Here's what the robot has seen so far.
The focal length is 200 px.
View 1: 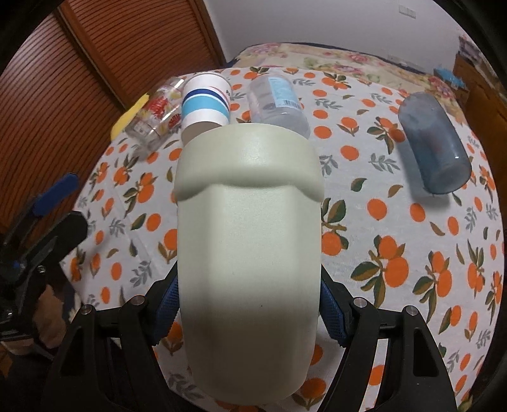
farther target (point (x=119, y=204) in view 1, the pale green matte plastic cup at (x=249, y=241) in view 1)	point (x=119, y=204) in view 1
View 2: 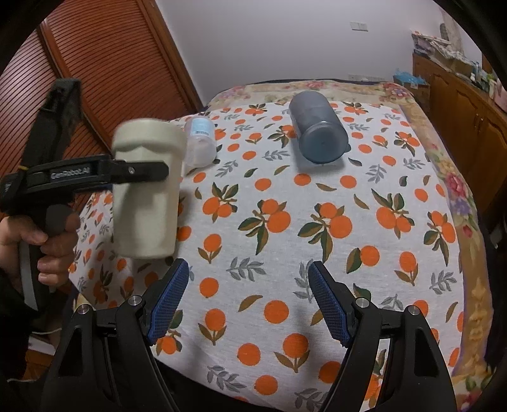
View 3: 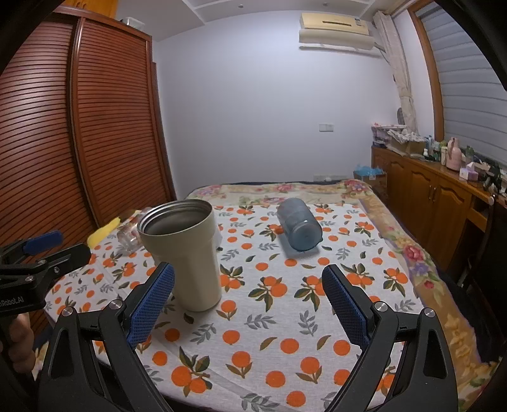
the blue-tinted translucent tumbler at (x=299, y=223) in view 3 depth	32 centimeters
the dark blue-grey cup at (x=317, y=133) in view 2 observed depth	20 centimeters
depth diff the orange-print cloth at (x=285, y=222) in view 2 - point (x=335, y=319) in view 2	13 centimeters
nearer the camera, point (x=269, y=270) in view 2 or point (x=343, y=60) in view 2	point (x=269, y=270) in view 2
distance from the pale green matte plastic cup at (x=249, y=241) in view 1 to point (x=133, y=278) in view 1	16 centimeters
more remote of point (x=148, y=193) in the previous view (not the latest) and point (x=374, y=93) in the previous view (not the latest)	point (x=374, y=93) in the previous view (not the latest)
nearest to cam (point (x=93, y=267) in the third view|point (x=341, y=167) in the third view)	point (x=93, y=267) in the third view
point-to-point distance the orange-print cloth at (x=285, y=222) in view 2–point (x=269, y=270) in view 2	5 centimeters
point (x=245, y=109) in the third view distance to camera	199 centimeters
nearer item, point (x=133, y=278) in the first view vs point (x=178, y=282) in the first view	point (x=178, y=282) in the first view
